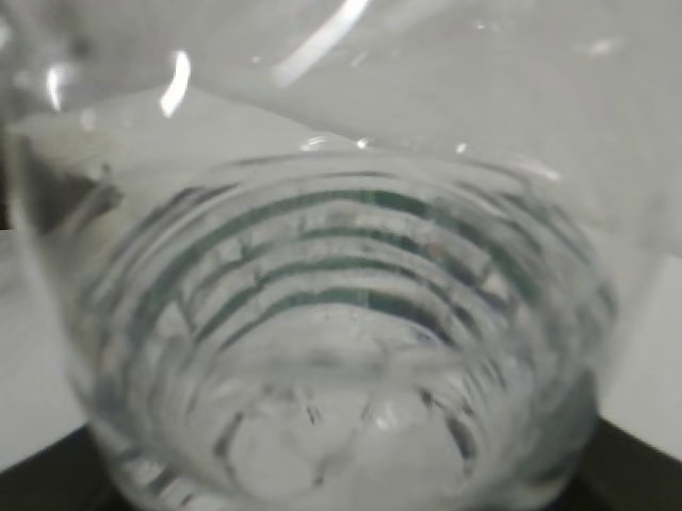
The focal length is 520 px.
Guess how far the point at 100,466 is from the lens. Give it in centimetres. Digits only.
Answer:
6.8
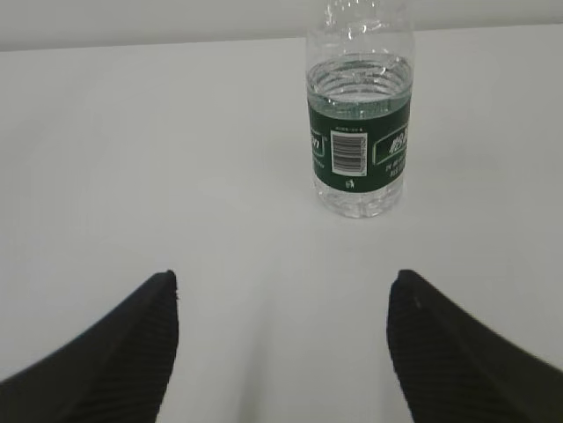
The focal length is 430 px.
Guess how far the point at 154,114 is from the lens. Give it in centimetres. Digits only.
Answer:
41.5
